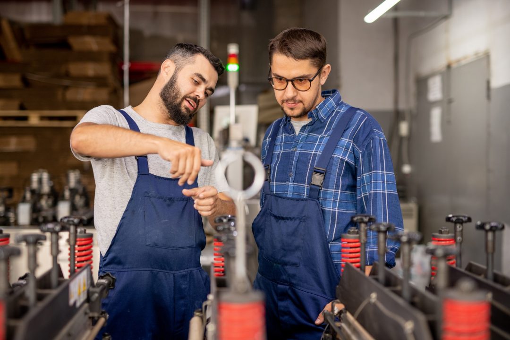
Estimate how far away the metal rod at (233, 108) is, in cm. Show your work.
Edge pixels: (232, 87), (232, 124)
Physical span ≈ 24.6 cm
Span in the image = 124 − 87 = 37 px
Focal length ≈ 440 px
Depth = focal length × physical span / span in the image = 440 × 24.6 / 37 = 292.5 cm
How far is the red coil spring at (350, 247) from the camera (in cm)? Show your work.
Edge pixels: (354, 227), (354, 267)
Physical span ≈ 10.5 cm
Span in the image = 267 − 227 = 40 px
Depth = focal length × physical span / span in the image = 440 × 10.5 / 40 = 115.5 cm
